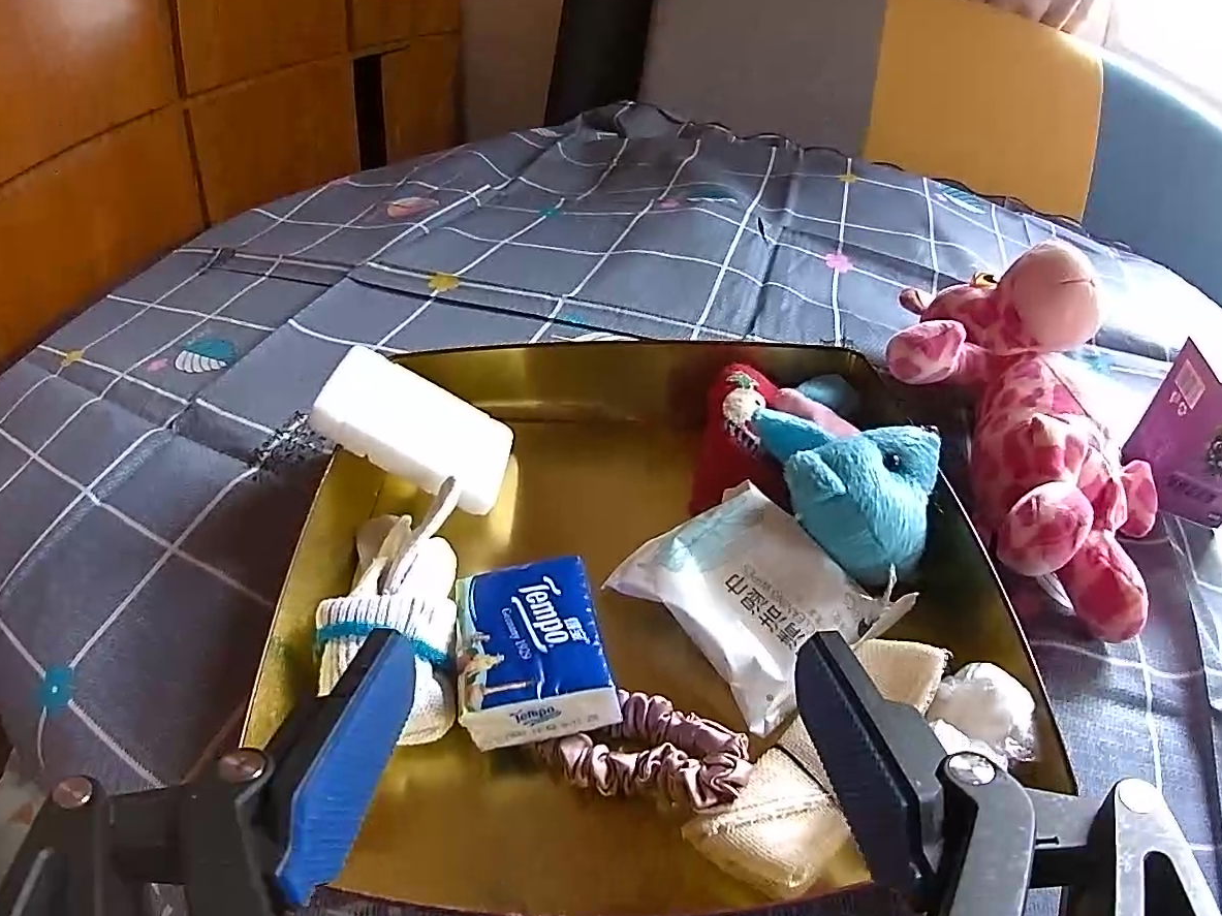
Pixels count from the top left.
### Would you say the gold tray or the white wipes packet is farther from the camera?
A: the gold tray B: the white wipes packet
A

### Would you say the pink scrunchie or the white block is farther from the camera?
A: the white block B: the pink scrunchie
A

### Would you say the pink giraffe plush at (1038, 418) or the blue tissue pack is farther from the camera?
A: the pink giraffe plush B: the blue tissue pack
A

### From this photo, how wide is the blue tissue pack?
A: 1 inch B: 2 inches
B

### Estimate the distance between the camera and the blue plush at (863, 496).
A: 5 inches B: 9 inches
B

